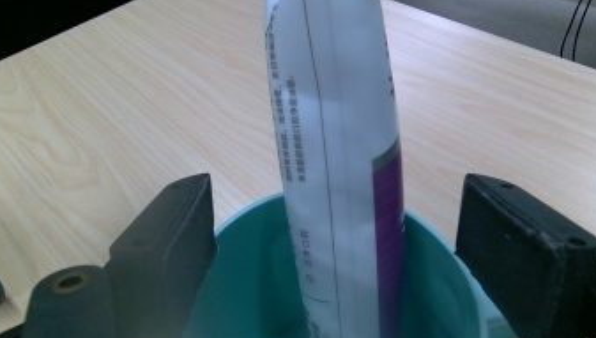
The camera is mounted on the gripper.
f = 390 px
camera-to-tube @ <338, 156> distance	4 in
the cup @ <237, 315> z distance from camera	6 in
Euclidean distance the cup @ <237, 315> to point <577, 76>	13 in
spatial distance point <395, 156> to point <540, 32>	59 in
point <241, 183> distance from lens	11 in
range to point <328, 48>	4 in
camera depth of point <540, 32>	51 in
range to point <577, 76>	12 in
